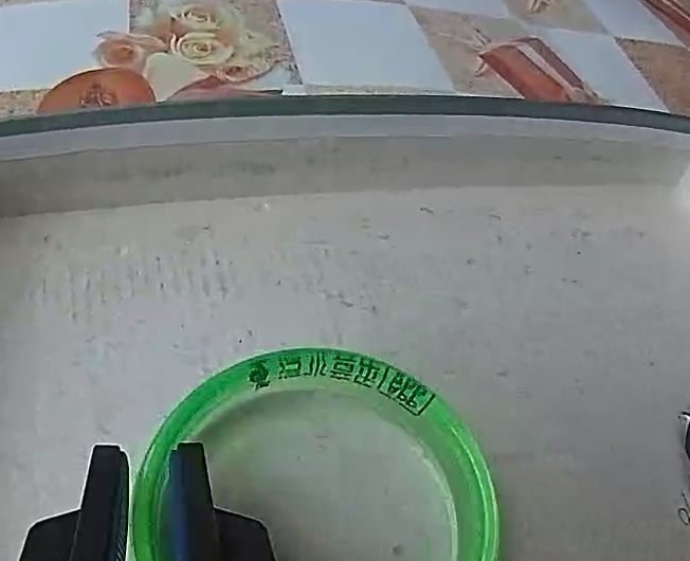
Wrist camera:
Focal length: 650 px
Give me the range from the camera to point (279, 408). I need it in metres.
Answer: Its depth is about 0.149 metres.
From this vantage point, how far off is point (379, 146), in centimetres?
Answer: Depth: 19.1 centimetres.
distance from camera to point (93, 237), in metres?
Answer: About 0.170 metres from the camera.
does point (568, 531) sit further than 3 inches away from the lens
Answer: Yes.
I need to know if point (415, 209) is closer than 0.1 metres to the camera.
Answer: No.
